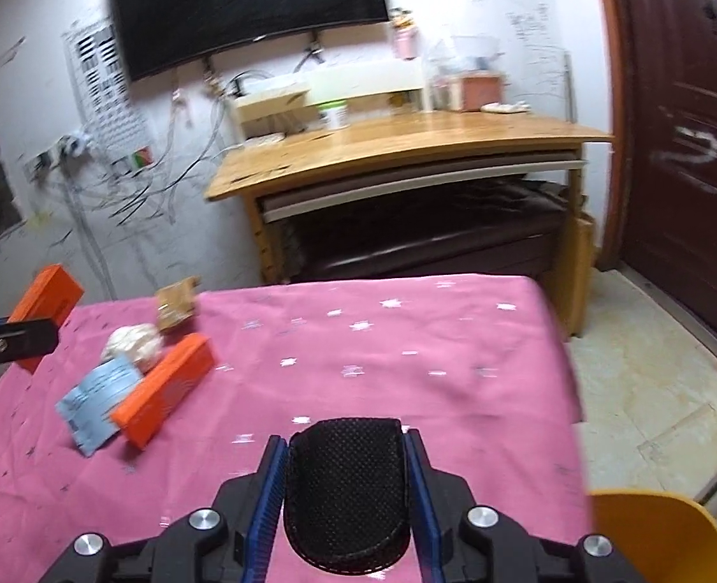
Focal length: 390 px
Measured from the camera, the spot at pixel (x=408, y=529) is 3.6 in away.
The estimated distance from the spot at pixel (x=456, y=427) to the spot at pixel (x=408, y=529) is 4.4 in.
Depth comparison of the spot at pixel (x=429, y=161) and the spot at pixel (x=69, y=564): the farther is the spot at pixel (x=429, y=161).
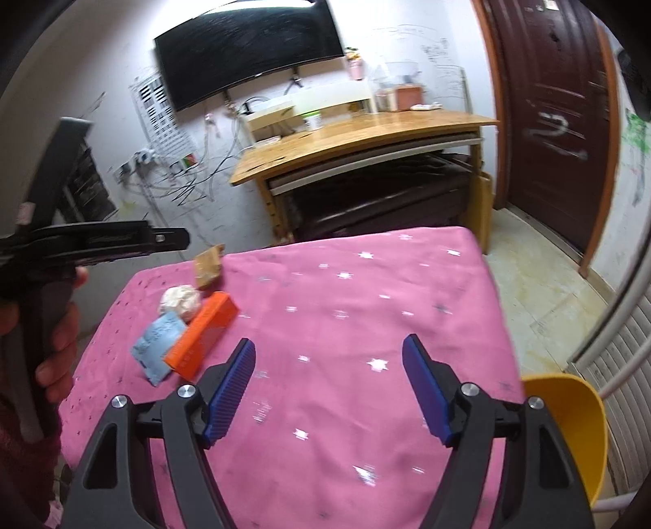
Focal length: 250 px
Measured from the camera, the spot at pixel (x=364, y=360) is 6.7 in away.
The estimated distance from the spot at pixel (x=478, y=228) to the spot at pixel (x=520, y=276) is 13.8 in.
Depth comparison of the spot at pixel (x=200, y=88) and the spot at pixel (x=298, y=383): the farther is the spot at pixel (x=200, y=88).
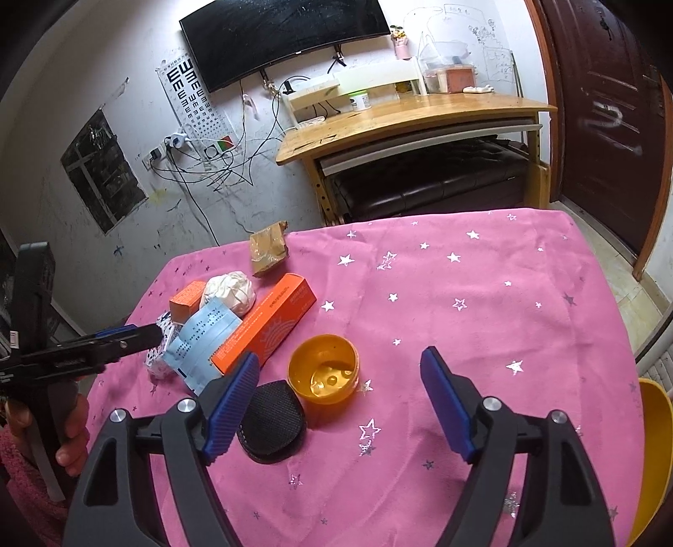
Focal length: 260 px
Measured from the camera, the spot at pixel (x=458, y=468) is 3.6 in away.
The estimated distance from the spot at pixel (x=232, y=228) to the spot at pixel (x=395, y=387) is 62.6 in.
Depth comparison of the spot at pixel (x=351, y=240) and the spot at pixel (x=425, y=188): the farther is the spot at pixel (x=425, y=188).
